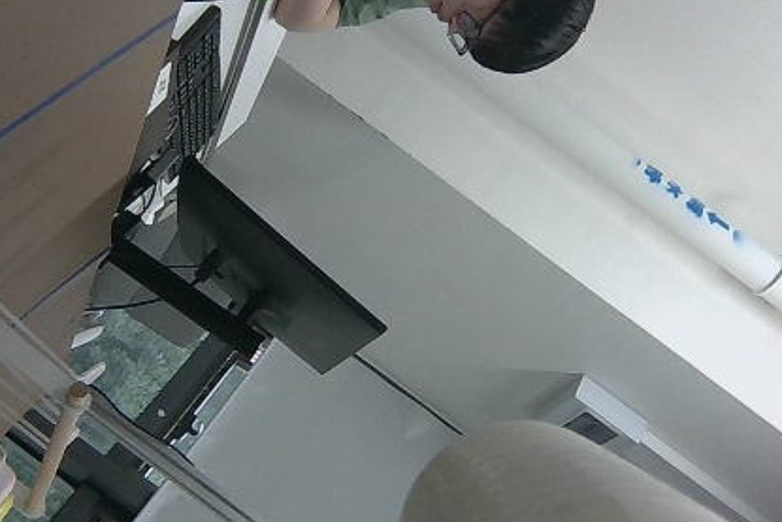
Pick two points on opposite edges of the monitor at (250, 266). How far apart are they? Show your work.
Actual span ≈ 31.2 cm
Edge pixels: (178, 203), (351, 354)
Span in the image = √((351 − 178)² + (354 − 203)²) = 230 px
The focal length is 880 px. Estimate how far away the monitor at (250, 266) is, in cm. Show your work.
Distance from the camera = focal length × actual span / span in the image = 880 × 31.2 / 230 = 119.4 cm
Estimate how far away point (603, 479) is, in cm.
21.1
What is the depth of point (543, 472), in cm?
21.6
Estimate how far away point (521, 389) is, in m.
2.827
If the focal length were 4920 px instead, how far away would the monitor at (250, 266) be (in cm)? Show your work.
Distance from the camera = focal length × actual span / span in the image = 4920 × 31.2 / 230 = 667.4 cm
